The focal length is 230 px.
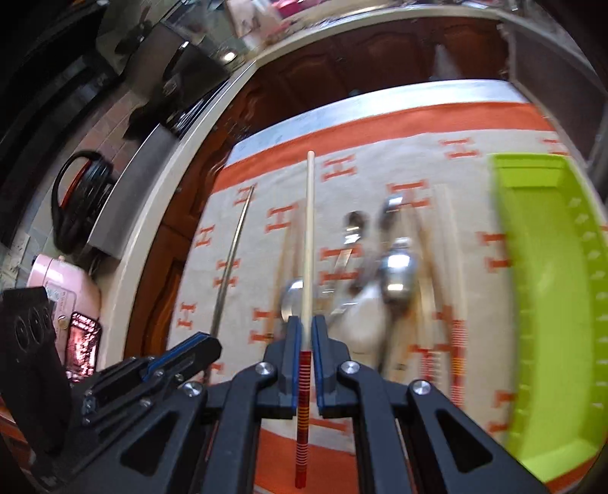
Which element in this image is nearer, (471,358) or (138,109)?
(471,358)

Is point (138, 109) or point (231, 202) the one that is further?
point (138, 109)

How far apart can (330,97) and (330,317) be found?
39.60 inches

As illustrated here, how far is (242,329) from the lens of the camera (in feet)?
0.889

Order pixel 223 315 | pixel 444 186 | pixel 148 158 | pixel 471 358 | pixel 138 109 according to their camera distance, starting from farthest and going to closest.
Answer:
pixel 138 109
pixel 148 158
pixel 223 315
pixel 444 186
pixel 471 358

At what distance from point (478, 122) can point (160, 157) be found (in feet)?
2.147

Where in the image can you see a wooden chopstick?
(309, 228)

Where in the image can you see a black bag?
(80, 197)

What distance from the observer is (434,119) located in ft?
0.858

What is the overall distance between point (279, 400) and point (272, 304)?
0.199 m

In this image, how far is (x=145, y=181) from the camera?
0.423m

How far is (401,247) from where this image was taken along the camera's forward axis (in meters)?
0.217

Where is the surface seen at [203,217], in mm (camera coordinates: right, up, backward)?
(-205, 88, -431)

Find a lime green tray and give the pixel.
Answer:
[551, 285]

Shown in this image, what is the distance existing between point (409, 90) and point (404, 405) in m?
0.480

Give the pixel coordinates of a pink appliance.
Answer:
[64,281]

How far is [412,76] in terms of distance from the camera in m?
0.663

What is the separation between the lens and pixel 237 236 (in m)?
0.344

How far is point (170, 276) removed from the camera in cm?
44.9

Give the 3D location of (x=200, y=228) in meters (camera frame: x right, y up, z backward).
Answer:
(-0.205, 0.063, -0.419)

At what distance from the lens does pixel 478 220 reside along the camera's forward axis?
0.611ft
